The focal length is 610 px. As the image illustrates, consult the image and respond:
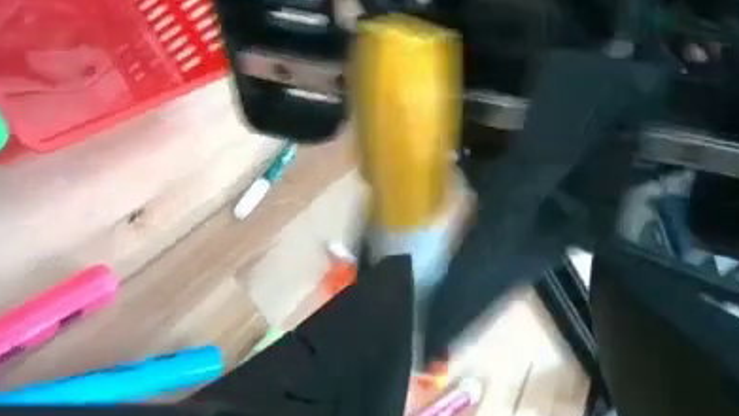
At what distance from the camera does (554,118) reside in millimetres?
135

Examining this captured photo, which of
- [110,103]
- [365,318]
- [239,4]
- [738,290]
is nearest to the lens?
[365,318]

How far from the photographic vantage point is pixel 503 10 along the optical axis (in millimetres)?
159

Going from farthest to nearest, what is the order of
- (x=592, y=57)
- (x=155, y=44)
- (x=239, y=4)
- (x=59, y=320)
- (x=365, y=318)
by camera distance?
(x=155, y=44) → (x=59, y=320) → (x=239, y=4) → (x=592, y=57) → (x=365, y=318)

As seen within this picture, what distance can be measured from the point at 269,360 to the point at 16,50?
0.320 meters

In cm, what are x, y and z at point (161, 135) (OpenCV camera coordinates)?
(-11.9, -4.3, 37.4)

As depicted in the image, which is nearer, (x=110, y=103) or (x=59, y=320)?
(x=59, y=320)

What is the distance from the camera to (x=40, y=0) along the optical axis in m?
0.344

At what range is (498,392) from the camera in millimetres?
530

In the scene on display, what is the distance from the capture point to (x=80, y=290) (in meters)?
0.295

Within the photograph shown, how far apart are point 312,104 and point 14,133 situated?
0.122 meters

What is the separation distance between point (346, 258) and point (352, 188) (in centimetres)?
6.2

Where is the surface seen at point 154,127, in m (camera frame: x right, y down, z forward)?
(-0.123, -0.047, 0.371)

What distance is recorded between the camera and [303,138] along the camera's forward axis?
0.731 feet

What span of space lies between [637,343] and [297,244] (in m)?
0.348

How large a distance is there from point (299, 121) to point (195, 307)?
17.1cm

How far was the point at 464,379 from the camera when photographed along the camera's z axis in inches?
19.80

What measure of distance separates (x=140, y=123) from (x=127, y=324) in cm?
11.4

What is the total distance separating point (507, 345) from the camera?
1.863 ft

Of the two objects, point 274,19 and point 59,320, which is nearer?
point 274,19

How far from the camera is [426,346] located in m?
0.117

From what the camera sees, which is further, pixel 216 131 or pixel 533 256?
pixel 216 131

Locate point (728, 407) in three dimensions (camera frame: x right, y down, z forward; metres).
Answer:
(0.038, 0.021, 0.061)
